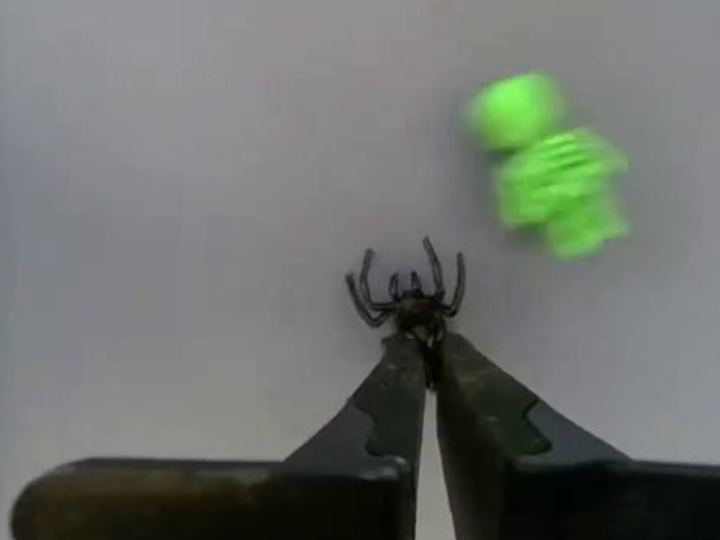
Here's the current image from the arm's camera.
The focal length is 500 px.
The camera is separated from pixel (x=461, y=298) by 10.5 cm.
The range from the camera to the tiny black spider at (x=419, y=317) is 10.6 cm.
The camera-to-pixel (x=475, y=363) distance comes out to 8.7 cm.
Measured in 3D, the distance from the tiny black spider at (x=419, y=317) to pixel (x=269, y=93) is 5.4 cm.
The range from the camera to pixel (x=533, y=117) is 8.5 cm.
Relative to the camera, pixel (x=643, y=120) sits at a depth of 9.3 cm.
